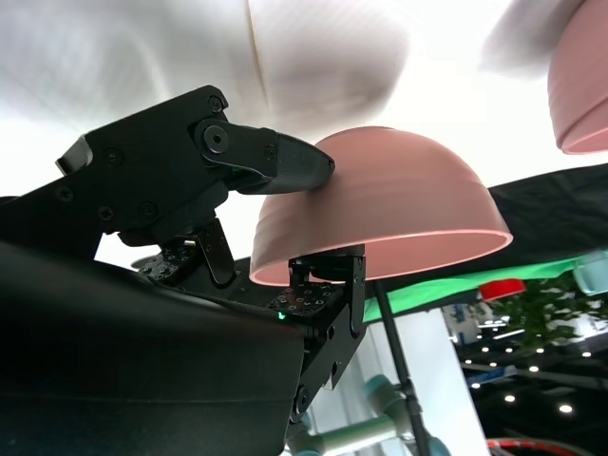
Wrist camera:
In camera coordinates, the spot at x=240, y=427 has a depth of 3.1 in.
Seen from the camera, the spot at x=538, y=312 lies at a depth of 123.3 in.
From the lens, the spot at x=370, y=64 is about 7.6 in away.
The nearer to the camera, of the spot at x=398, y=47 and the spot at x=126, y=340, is the spot at x=126, y=340.
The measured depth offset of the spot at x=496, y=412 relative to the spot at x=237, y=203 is 164.4 in.
